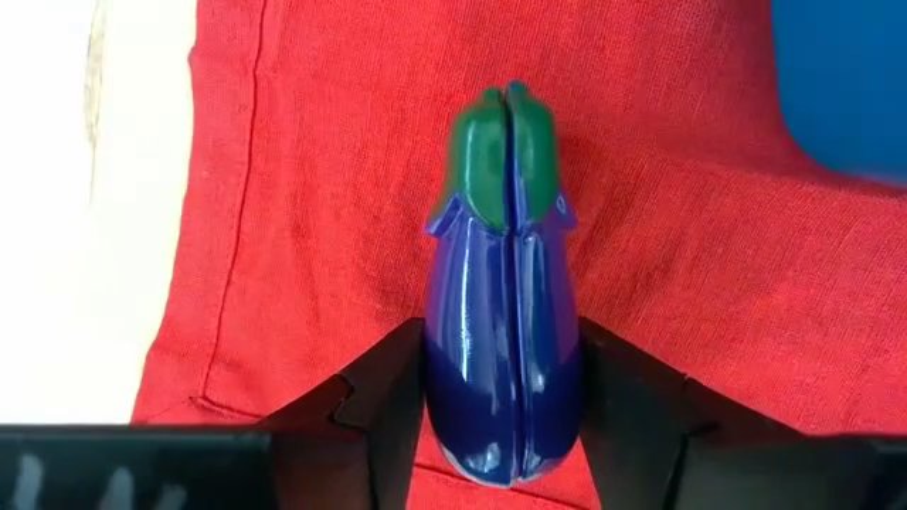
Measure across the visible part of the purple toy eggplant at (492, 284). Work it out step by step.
Real span ≈ 2.7 cm
Edges: (430, 284), (571, 284)
Span in pixels = 571 − 430 = 141 px
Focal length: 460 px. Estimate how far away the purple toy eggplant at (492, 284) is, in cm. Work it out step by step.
Distance = focal length × real span / span in pixels = 460 × 2.7 / 141 = 8.8 cm
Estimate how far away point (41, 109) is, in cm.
11.1
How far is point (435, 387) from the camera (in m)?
0.087
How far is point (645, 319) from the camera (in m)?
0.101
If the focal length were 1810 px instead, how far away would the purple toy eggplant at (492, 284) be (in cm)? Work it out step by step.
Distance = focal length × real span / span in pixels = 1810 × 2.7 / 141 = 34.7 cm
